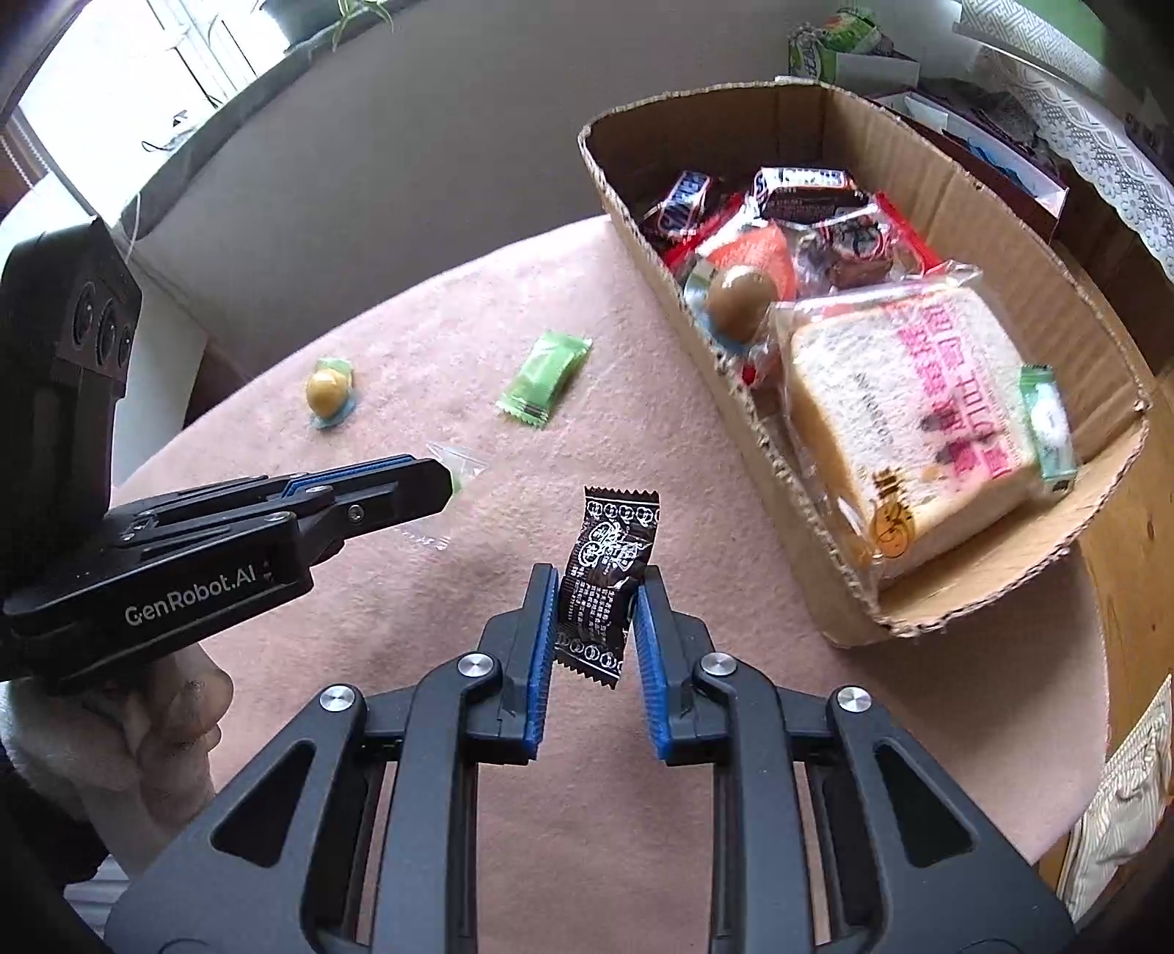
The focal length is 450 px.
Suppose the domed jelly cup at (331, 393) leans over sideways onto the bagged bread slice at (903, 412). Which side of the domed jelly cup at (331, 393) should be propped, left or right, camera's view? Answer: right
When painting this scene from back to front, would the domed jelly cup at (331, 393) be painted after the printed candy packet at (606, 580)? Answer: no
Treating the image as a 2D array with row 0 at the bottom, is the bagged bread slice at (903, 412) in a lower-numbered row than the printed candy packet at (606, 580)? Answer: no
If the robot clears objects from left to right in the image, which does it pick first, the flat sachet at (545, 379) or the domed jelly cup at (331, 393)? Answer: the domed jelly cup
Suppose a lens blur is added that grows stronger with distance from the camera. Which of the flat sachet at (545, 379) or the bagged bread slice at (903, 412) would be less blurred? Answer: the bagged bread slice
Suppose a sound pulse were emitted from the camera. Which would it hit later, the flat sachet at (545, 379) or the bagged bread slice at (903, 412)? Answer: the flat sachet
